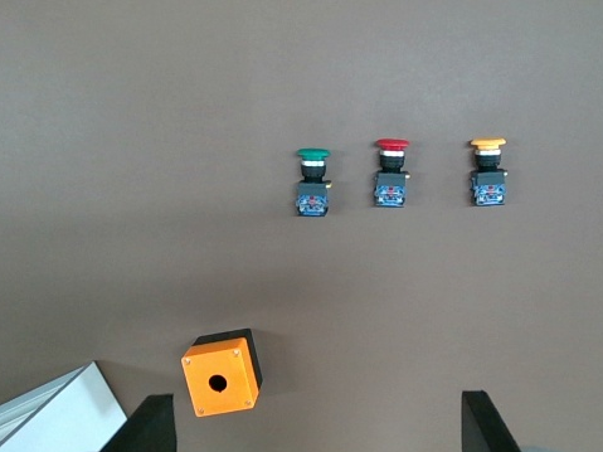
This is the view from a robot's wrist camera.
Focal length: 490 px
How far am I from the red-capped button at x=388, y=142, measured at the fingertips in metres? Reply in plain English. Estimated at 0.434 m.
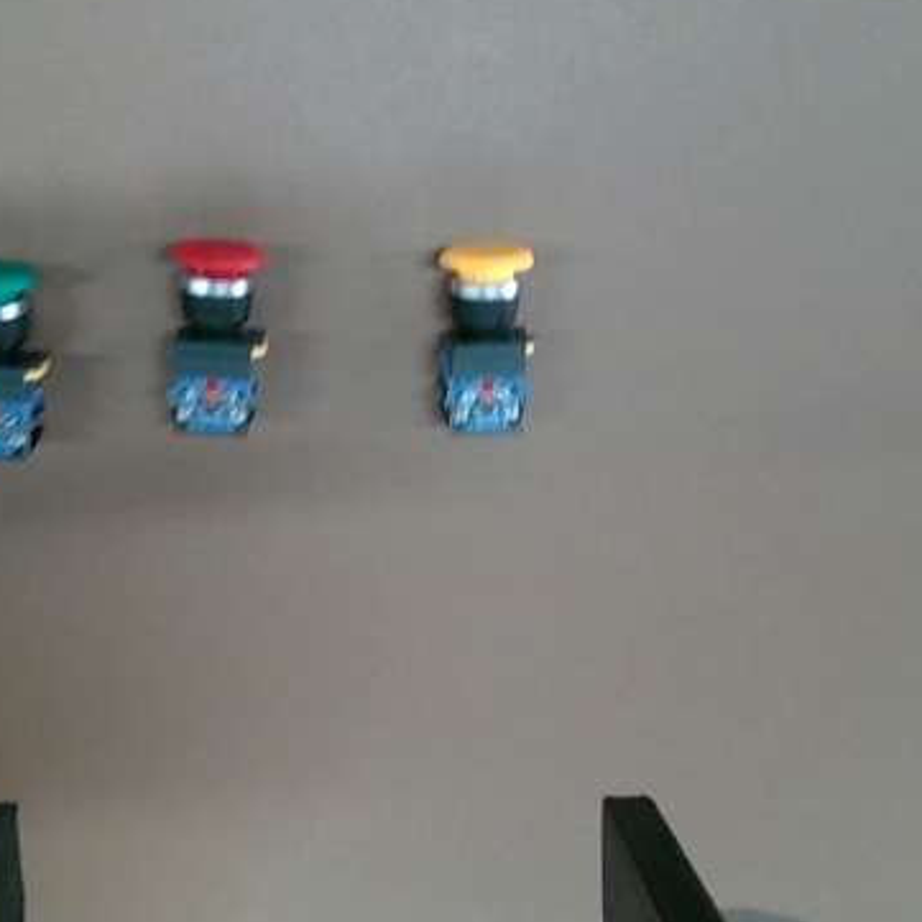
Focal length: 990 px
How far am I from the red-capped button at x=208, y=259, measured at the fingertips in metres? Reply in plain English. Estimated at 0.278 m.
